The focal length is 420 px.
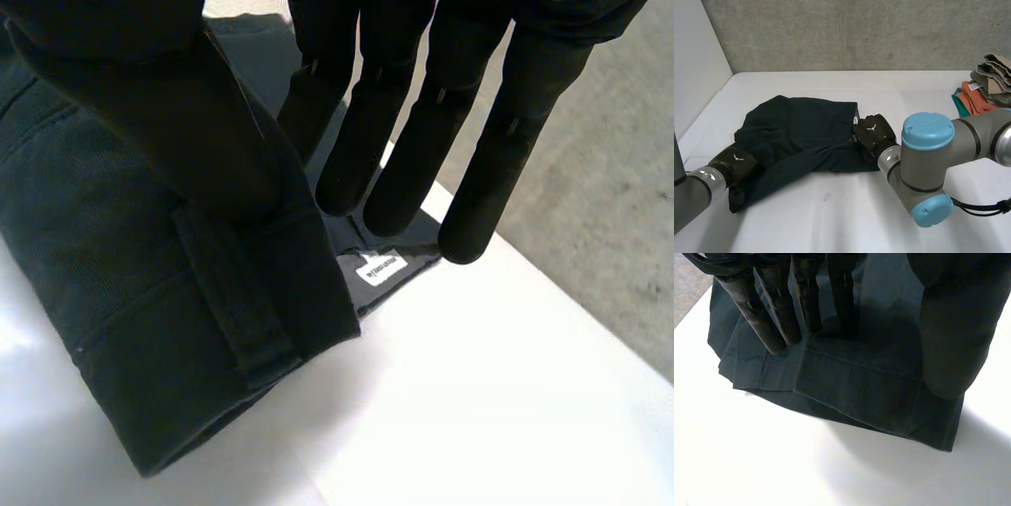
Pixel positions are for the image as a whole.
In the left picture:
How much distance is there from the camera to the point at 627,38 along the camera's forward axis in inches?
20.42

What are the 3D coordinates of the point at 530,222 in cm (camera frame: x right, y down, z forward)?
(28.7, -4.0, 60.3)

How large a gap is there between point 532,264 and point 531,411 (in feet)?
1.279

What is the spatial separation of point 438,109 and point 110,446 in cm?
14.4

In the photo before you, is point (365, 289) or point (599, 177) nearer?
point (365, 289)

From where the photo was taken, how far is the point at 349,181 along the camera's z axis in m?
0.135

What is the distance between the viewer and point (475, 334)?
0.994ft

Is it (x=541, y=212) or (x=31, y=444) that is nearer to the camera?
(x=31, y=444)

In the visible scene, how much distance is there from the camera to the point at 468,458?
199 millimetres

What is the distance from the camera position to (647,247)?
0.522 m

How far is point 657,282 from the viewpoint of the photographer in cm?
51.8

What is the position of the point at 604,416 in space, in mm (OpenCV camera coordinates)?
(208, 129, 316)

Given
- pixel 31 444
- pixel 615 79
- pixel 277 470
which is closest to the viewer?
pixel 31 444

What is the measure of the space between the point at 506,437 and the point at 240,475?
6.23 inches

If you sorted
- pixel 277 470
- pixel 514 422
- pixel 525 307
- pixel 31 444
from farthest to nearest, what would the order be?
pixel 525 307 > pixel 514 422 > pixel 277 470 > pixel 31 444

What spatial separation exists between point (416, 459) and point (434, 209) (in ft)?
1.246

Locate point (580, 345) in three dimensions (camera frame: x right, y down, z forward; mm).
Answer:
(253, 98, 422)

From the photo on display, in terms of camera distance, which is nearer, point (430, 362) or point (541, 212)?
point (430, 362)

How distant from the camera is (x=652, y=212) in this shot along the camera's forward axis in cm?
51.6

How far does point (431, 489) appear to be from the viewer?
0.173 meters

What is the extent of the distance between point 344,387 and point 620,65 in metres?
0.577

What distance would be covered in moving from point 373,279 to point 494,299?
0.159 metres

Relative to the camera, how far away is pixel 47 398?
0.404 feet
